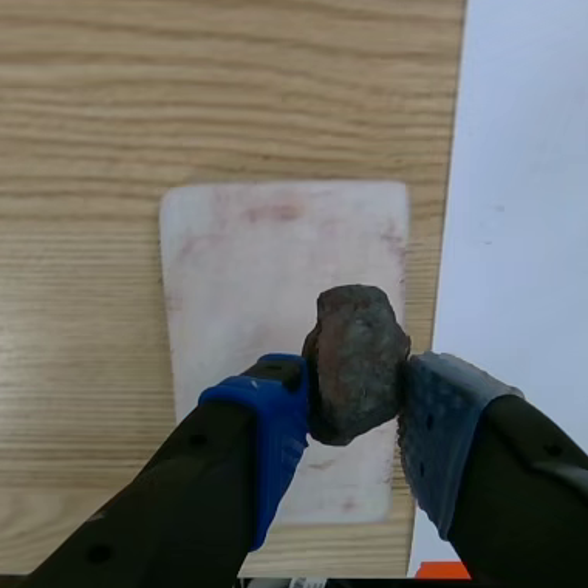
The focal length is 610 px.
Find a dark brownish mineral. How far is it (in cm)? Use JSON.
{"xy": [356, 350], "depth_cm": 12.6}
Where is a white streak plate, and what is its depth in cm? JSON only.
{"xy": [251, 266], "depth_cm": 15.1}
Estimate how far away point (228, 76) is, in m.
0.146
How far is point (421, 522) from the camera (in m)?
0.195
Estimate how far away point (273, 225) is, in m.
0.148
